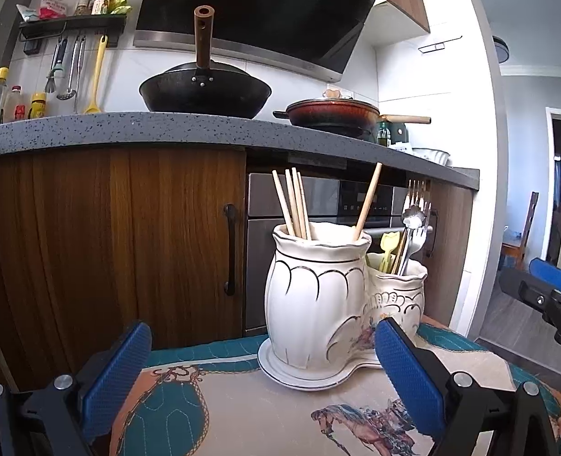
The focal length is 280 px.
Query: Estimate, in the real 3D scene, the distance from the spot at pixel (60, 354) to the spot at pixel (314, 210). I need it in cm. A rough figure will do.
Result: The vector from the spot at pixel (60, 354) to the spot at pixel (314, 210) has a length of 53 cm.
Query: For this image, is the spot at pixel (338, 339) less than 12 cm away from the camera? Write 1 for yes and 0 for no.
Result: 0
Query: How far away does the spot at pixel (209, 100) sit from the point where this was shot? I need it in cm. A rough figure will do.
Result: Seen from the camera, the spot at pixel (209, 100) lies at a depth of 59 cm.
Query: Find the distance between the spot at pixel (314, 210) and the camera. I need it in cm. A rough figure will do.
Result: The distance from the camera to the spot at pixel (314, 210) is 54 cm.
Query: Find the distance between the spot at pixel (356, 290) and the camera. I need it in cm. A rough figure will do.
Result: The spot at pixel (356, 290) has a depth from the camera of 21 cm.
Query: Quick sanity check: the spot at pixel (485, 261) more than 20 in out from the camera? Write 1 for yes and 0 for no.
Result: 1
